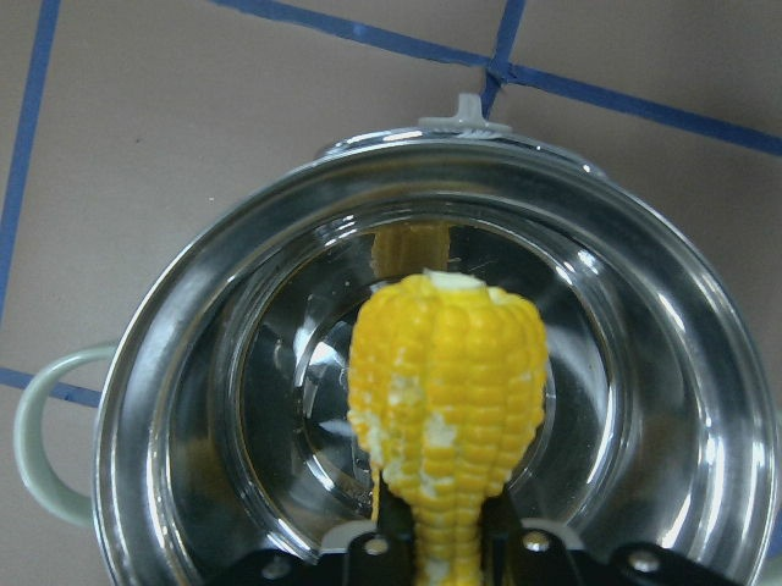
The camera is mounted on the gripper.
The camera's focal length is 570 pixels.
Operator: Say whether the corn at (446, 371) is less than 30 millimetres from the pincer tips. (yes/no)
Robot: no
